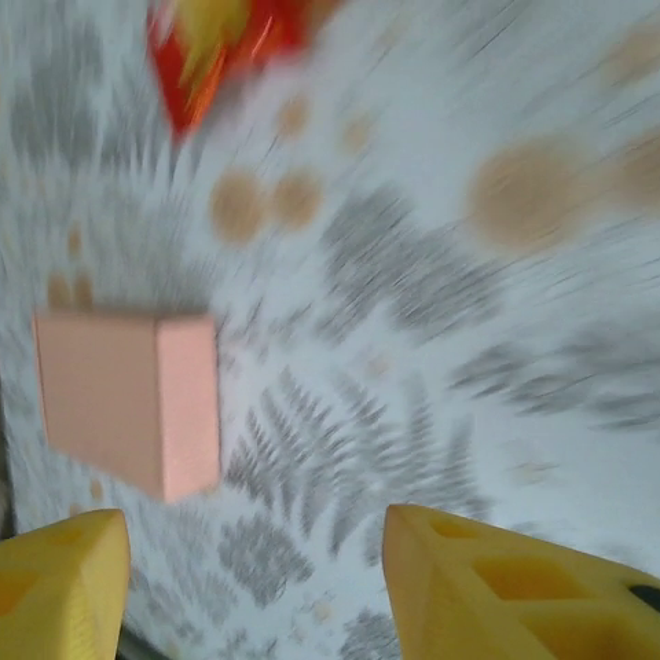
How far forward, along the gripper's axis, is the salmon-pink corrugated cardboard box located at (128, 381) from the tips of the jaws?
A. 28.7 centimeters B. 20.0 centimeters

B

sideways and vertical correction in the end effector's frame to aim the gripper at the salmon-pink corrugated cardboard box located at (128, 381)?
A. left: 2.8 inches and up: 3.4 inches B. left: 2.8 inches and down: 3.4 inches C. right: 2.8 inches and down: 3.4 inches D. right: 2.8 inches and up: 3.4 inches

B

